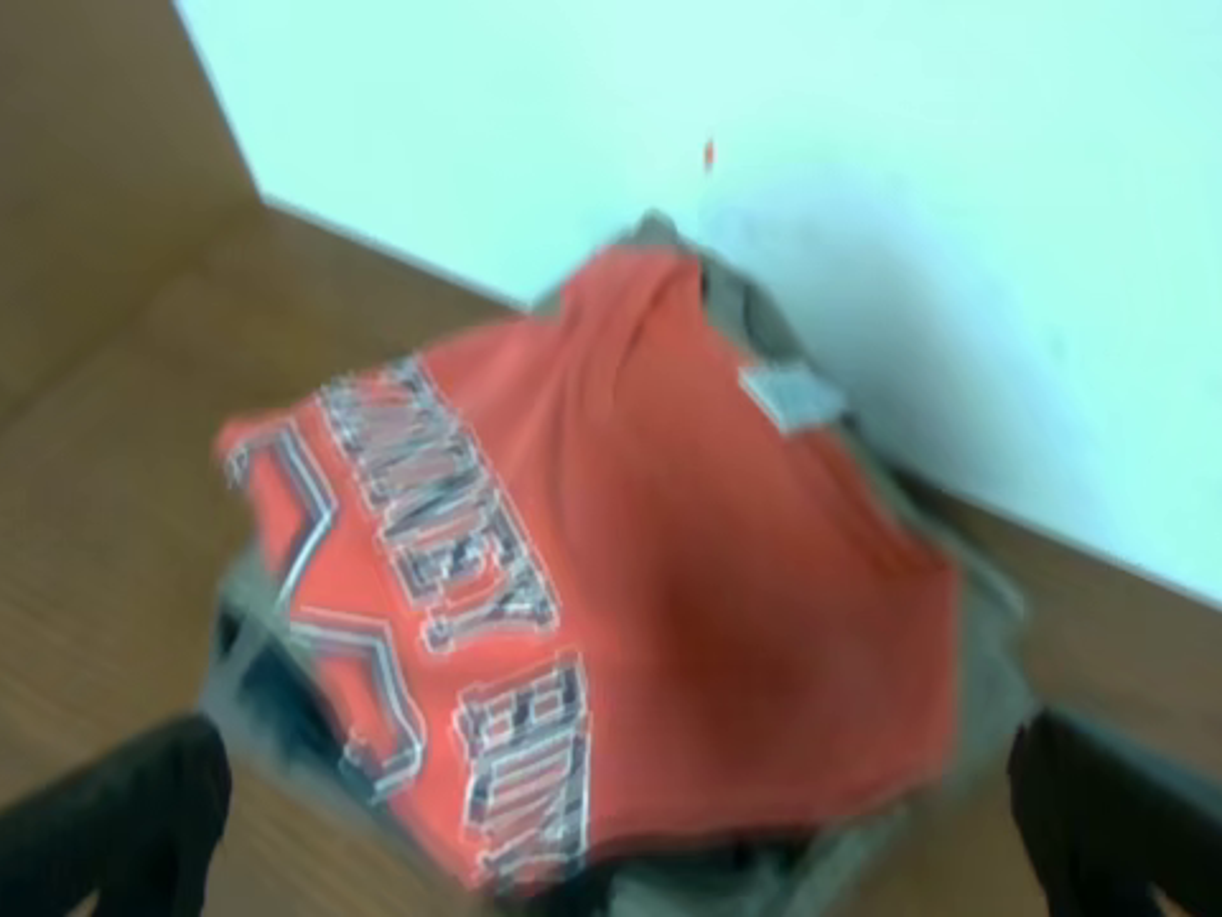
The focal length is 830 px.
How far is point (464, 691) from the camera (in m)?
0.279
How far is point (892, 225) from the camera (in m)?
0.367
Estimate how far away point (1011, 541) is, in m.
0.468
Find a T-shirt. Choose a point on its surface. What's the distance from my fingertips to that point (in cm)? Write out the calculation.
Where the fingertips would meet: pixel (612, 753), depth ≈ 9.5 cm
T-shirt: pixel (625, 612), depth ≈ 29.0 cm
Ahead = object depth − fingertip depth = 29.0 − 9.5 = 19.5 cm
Right of the fingertips ≈ 0.2 cm
Down from the fingertips ≈ 1.9 cm
Total distance = √(ahead² + right² + down²) = √(19.5² + 0.2² + 1.9²) = 19.6 cm
